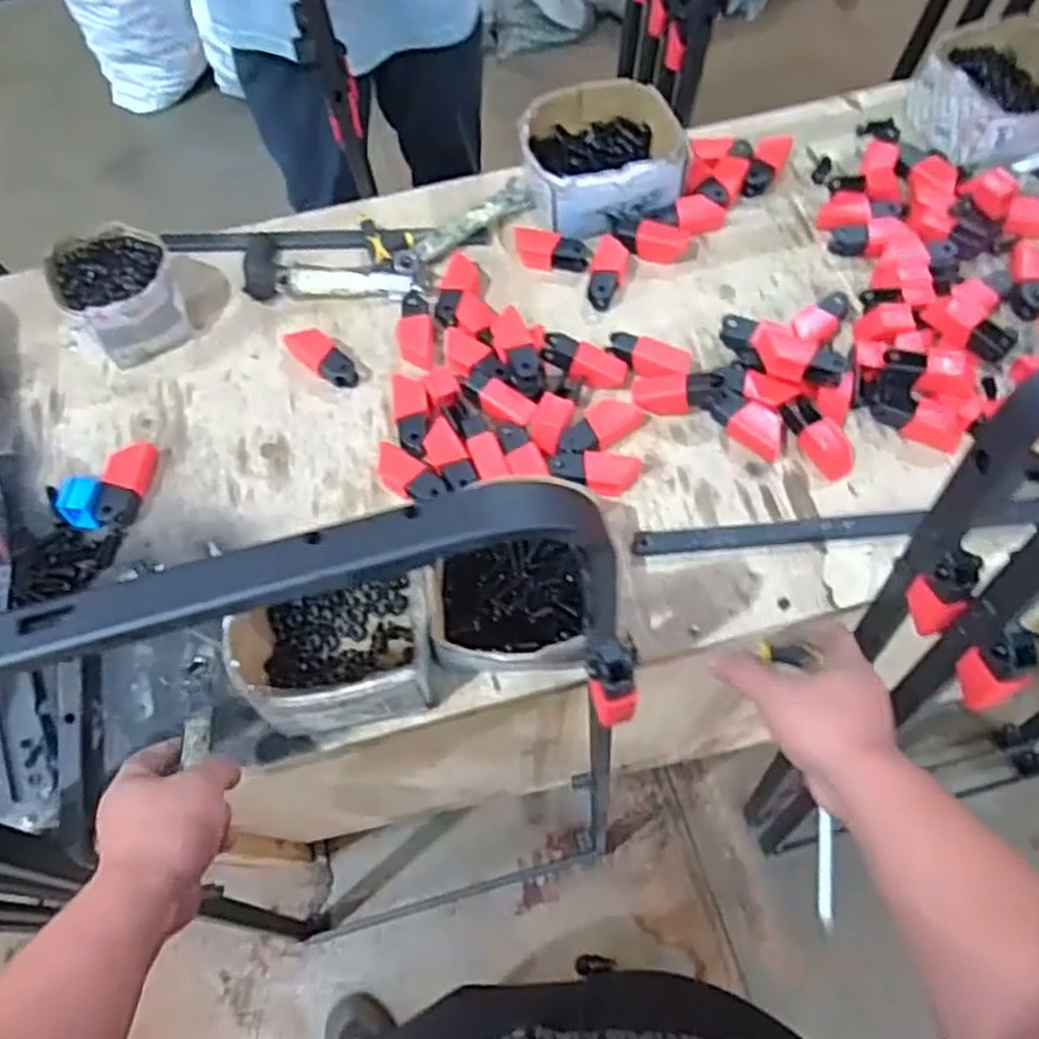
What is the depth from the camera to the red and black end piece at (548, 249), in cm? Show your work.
Opposite edges: (514, 246), (592, 256)
True size across the line of sight ≈ 8.6 cm
Size in pixels = √((592 - 514)² + (256 - 246)²) = 79 px
Focal length ≈ 810 px
Distance = focal length · true size / size in pixels = 810 · 8.6 / 79 = 88.2 cm
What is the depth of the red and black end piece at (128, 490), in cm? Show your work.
Opposite edges: (141, 441), (110, 525)
True size across the line of sight ≈ 8.6 cm
Size in pixels = √((141 - 110)² + (525 - 441)²) = 90 px
Distance = focal length · true size / size in pixels = 810 · 8.6 / 90 = 77.4 cm
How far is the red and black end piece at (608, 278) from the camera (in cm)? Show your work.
Opposite edges: (618, 239), (594, 309)
True size across the line of sight ≈ 8.0 cm
Size in pixels = √((618 - 594)² + (309 - 239)²) = 74 px
Distance = focal length · true size / size in pixels = 810 · 8.0 / 74 = 87.6 cm
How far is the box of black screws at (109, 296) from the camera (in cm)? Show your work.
Opposite edges: (93, 233), (145, 363)
True size across the line of sight ≈ 14.7 cm
Size in pixels = √((145 - 93)² + (363 - 233)²) = 140 px
Distance = focal length · true size / size in pixels = 810 · 14.7 / 140 = 85.0 cm
